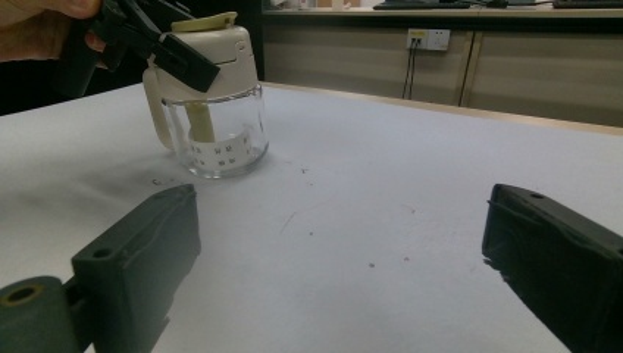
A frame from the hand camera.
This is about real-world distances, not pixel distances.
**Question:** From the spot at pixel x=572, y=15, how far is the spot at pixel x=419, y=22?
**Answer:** 20.6 in

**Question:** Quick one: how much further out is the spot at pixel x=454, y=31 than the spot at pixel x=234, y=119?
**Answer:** 41.7 in

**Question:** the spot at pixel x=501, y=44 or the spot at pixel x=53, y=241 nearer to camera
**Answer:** the spot at pixel x=53, y=241

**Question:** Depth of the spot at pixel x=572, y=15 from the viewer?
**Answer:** 44.3 in

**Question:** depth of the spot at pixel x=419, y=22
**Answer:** 53.2 in

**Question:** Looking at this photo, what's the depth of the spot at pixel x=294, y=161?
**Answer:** 12.1 in

